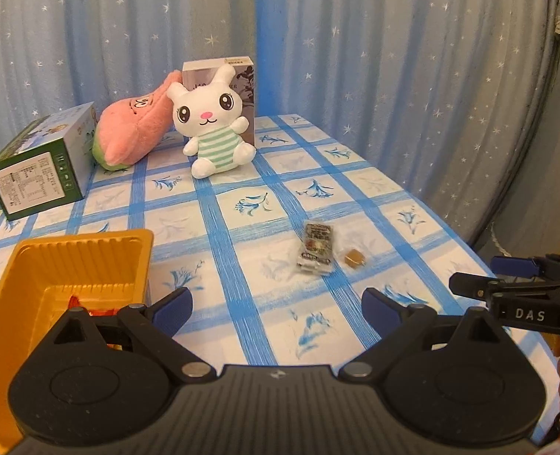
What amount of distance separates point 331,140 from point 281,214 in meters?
0.305

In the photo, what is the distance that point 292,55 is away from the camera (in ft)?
2.132

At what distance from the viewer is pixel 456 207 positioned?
3.610 feet

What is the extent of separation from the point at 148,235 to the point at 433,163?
103.5 cm

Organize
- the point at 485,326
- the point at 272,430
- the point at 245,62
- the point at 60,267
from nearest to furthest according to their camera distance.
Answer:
1. the point at 272,430
2. the point at 485,326
3. the point at 60,267
4. the point at 245,62

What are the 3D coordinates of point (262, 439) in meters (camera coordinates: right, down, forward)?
(-0.003, 0.040, 0.040)

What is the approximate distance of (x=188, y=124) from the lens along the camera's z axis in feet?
1.388

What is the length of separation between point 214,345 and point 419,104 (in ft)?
3.014

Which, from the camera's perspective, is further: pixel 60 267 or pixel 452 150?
pixel 452 150

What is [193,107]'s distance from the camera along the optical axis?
0.410 meters

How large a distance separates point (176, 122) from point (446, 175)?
3.594ft

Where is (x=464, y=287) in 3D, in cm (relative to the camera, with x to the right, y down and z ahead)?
(17.1, 5.6, 20.9)

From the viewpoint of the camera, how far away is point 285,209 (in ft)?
1.362

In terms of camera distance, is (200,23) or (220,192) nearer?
(220,192)

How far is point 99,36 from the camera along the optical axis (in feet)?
1.591

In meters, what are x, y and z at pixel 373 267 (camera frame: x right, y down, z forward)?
(0.122, 0.053, 0.342)

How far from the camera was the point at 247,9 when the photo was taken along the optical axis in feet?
1.697

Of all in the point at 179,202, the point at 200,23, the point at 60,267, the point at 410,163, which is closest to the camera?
the point at 60,267

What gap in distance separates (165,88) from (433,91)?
81.8 cm

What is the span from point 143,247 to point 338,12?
0.697m

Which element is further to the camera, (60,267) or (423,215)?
(423,215)

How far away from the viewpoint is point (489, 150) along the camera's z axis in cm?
87.8

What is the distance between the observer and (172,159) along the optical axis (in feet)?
1.711
